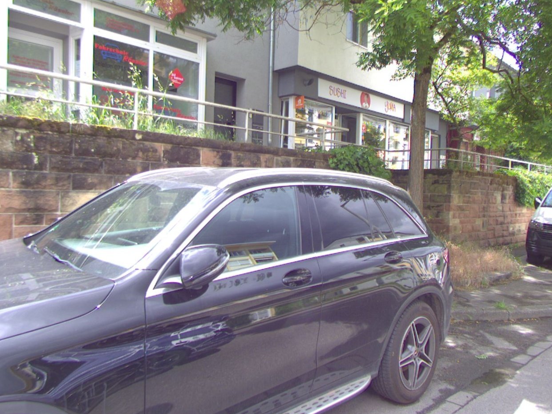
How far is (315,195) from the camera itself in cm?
281

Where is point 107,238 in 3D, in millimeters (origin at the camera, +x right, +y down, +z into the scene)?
(-1253, 223, 3215)

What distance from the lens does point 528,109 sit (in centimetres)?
960

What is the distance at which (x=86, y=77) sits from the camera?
13.9ft

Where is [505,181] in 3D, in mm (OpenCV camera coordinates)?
(5766, -624, 11542)

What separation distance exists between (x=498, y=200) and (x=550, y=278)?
13.6 ft

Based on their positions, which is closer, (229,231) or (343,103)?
(229,231)

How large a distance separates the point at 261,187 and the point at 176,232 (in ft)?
4.65

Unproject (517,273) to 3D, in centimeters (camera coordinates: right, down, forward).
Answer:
(413, 109, 789)

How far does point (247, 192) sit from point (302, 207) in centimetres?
43

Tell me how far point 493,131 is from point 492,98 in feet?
3.89

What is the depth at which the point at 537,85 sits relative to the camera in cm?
611

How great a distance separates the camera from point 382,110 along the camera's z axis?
1486 cm

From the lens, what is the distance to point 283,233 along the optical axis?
397 cm

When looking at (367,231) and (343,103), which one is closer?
(367,231)

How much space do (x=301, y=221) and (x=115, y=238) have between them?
146 centimetres

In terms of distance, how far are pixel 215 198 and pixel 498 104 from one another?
10.4m

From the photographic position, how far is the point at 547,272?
325 inches

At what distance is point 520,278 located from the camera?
7.35 meters

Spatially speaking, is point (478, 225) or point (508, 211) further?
point (508, 211)

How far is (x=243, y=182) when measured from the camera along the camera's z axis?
2358mm

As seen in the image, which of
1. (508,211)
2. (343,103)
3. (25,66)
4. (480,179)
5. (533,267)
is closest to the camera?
(25,66)

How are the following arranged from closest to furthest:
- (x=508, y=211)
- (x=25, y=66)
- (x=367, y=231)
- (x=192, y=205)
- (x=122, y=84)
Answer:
1. (x=192, y=205)
2. (x=367, y=231)
3. (x=25, y=66)
4. (x=122, y=84)
5. (x=508, y=211)
